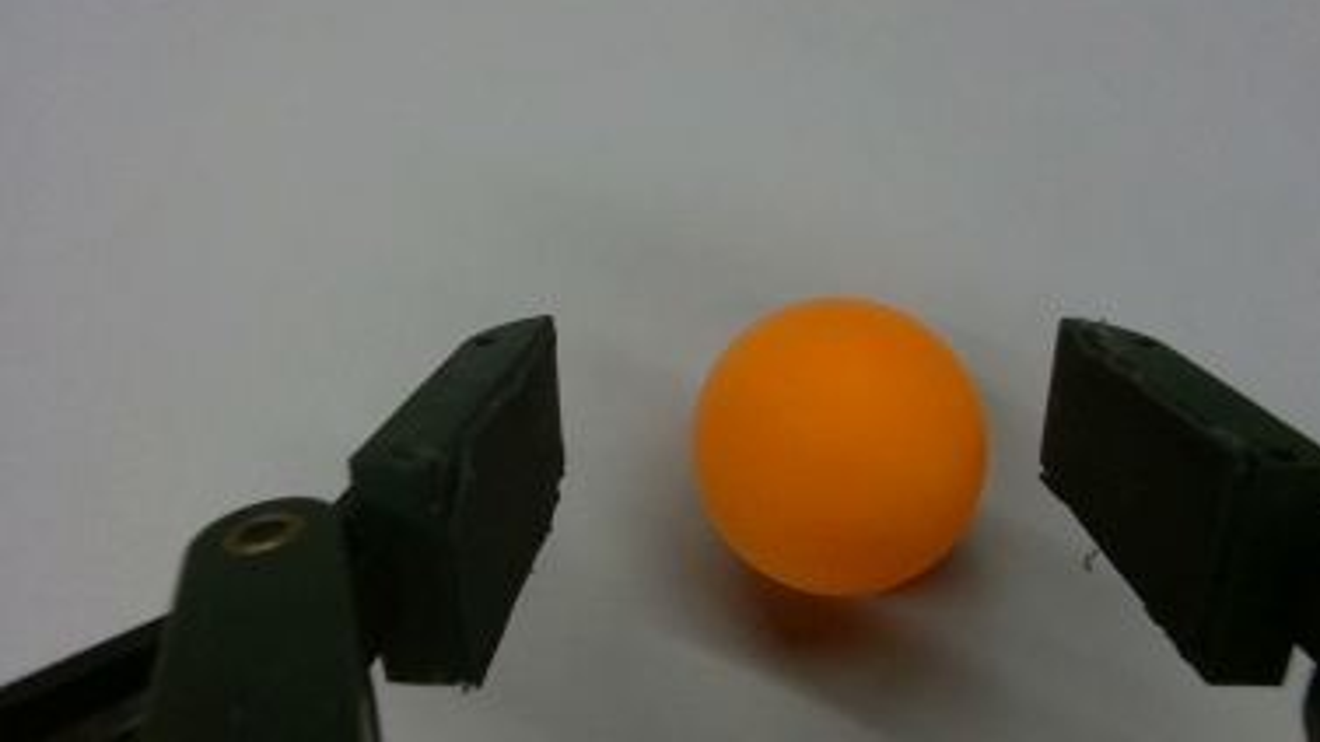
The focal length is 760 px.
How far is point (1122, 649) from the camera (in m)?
0.116
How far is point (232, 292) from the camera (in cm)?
14.1
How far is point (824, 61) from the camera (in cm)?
17.3
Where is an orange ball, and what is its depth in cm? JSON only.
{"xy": [842, 442], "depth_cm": 9.3}
